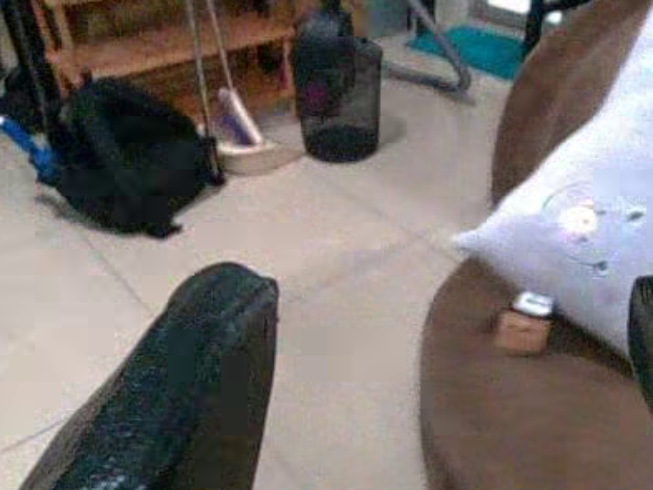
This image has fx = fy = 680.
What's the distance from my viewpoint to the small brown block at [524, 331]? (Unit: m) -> around 0.605 m
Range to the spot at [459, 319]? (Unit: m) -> around 0.707 m
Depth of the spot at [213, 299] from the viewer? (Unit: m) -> around 0.087 m
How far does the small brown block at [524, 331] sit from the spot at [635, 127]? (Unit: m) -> around 0.211 m
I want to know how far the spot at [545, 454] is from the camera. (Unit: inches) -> around 21.5 in
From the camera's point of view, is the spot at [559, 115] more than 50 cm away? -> yes
